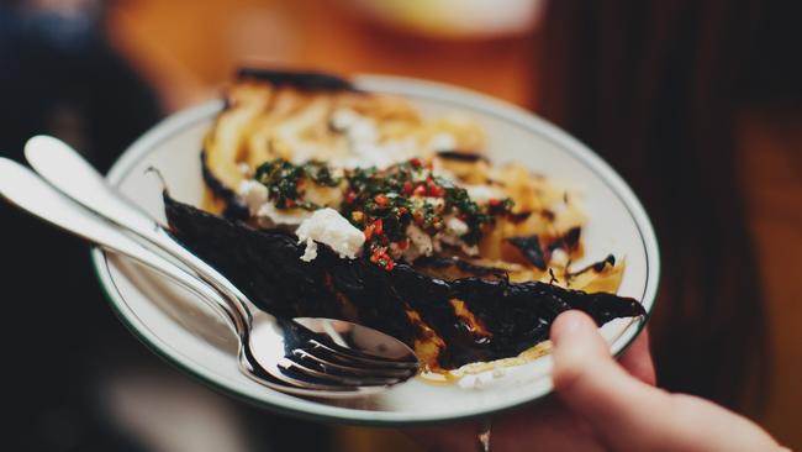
From where this photo was taken, how far away is the silver fork near x=248, y=322?
41.2 cm
From where this photo was taken, how far away is the food on plate near x=390, y=222?
42.6 cm
From where this photo was taken, how far away is the chopped herb garnish near x=386, y=200?
43.3 cm
From where this photo was taken, how far away is the spot at pixel x=344, y=341?
41.6 cm
From where this photo was taken, how far away is the spot at pixel x=346, y=136?
52.2 cm
From where this photo was taken, how far away is the spot at pixel x=544, y=184?
49.4 cm
So how far away from us is the spot at pixel x=120, y=258 in this picture?
42.7 cm
How far do you reckon the food on plate near x=390, y=222 is from the chopped herb garnish near x=386, y=200?
1.2 cm
